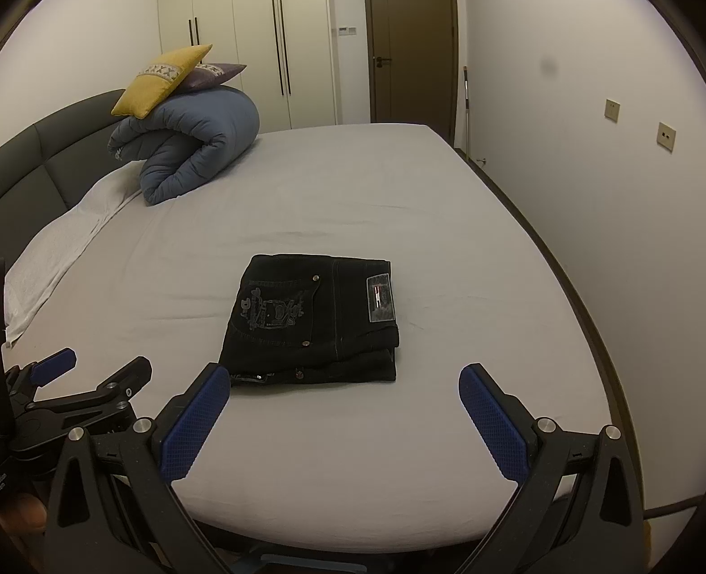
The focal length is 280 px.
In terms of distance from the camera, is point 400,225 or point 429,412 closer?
point 429,412

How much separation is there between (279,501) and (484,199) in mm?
727

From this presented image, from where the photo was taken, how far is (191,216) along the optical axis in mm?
594

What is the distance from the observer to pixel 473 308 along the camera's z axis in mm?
374

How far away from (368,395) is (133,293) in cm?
46.3

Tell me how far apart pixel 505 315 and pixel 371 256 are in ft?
0.778

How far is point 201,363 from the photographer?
1.017 ft

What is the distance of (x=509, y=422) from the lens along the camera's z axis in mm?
73

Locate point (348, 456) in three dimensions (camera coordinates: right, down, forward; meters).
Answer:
(-0.004, 0.168, 0.236)

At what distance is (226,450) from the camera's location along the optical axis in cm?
23.1

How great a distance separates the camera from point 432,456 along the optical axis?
233 mm

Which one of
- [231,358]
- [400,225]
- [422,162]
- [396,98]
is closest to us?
[231,358]

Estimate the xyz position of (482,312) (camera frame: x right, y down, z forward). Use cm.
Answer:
(18.7, 3.8, 36.7)

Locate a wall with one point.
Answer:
(600, 198)

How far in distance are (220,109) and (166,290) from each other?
60.5 centimetres

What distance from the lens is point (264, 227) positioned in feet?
1.755

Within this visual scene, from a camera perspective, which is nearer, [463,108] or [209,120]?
[209,120]

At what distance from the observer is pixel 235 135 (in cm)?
71.6
